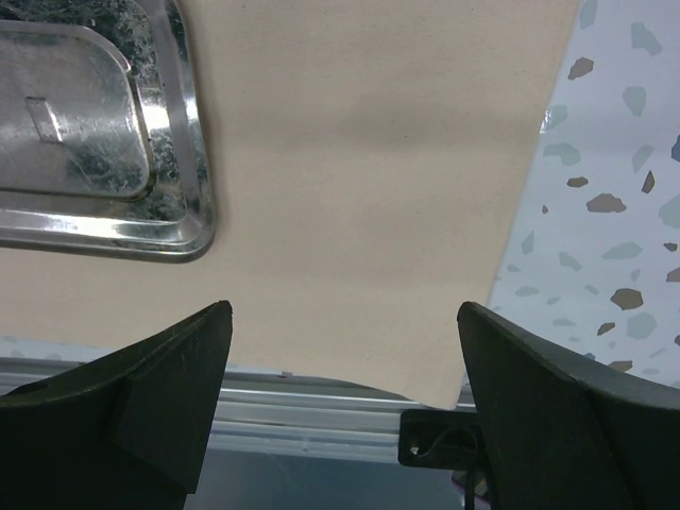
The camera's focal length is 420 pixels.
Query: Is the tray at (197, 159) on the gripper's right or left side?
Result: Left
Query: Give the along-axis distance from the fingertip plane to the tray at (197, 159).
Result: About 4.3in
